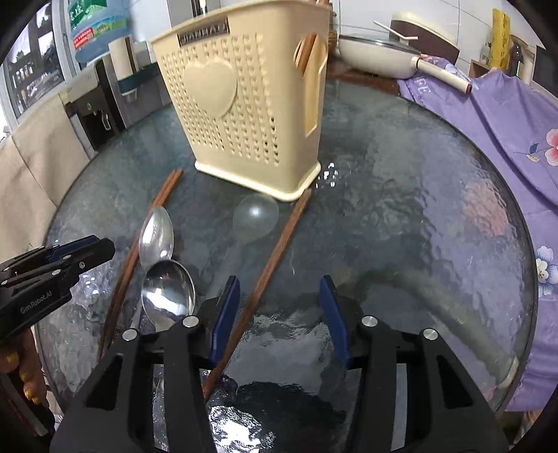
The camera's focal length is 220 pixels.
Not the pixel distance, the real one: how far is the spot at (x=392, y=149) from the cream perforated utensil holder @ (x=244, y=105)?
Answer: About 0.200 meters
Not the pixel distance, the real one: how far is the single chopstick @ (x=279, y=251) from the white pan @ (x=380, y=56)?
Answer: About 0.643 meters
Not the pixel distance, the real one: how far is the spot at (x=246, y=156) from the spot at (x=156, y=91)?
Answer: About 0.933 meters
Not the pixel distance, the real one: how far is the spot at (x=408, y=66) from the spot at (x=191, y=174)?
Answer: About 0.670 meters
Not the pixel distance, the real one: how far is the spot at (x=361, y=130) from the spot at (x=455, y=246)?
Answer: About 0.199 meters
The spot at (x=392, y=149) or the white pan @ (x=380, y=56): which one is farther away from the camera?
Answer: The white pan @ (x=380, y=56)
